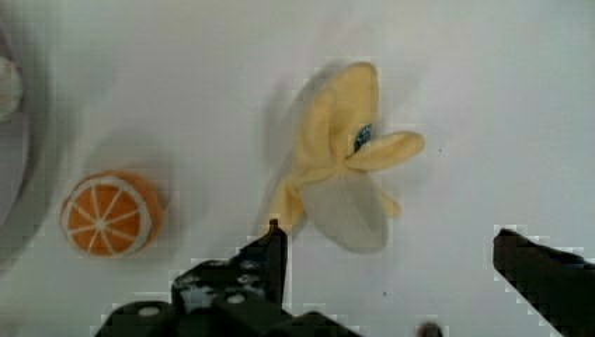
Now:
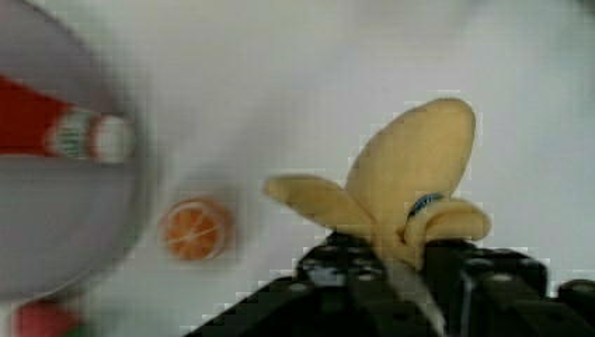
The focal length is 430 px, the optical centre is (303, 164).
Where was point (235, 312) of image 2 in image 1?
on the gripper
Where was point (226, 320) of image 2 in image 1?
on the gripper
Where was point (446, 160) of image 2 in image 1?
moved
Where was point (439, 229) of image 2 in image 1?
moved
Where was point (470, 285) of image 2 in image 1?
on the gripper
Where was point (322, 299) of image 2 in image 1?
on the gripper
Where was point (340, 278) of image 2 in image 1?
on the gripper
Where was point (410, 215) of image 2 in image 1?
moved
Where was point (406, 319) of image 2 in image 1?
on the gripper
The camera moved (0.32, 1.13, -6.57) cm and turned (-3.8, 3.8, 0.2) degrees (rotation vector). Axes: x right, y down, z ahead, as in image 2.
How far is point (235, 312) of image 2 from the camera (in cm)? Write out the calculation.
Same point in image 1: it moves with the camera, so can't triangulate
Depth by eye ≈ 9.7 cm
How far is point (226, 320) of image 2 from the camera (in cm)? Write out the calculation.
Same point in image 1: it moves with the camera, so can't triangulate
Depth by eye ≈ 9.3 cm
